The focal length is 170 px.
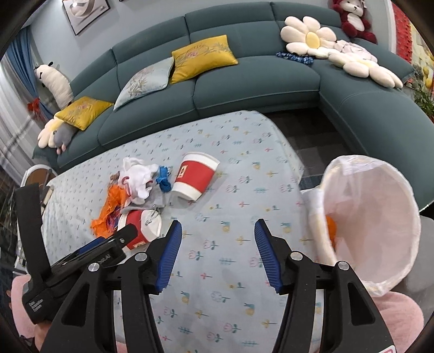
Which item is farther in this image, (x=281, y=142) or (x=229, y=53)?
(x=229, y=53)

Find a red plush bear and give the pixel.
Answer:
(353, 19)

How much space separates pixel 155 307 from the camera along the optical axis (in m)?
0.21

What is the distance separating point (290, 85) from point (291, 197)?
71.3 centimetres

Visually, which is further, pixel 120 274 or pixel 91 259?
pixel 91 259

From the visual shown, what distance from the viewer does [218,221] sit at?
0.28m

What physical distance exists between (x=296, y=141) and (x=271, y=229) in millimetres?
846

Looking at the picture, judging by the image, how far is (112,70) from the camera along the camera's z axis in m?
1.06

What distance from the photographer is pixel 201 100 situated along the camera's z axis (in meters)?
0.78

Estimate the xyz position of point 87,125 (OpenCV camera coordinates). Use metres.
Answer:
(-1.035, -0.448, 0.976)

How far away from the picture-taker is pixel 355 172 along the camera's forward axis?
246 mm

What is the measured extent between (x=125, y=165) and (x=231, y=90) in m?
0.64

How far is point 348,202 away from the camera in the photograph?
12.31 inches

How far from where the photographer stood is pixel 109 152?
53.1cm

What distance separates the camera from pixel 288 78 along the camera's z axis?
2.242 ft

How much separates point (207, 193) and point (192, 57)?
0.96 m

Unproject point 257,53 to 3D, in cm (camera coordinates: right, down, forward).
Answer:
(28.6, -94.1, 94.4)

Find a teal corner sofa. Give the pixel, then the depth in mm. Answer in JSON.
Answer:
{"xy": [244, 90], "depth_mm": 731}

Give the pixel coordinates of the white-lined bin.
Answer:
(372, 217)

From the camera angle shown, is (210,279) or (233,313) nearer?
(233,313)
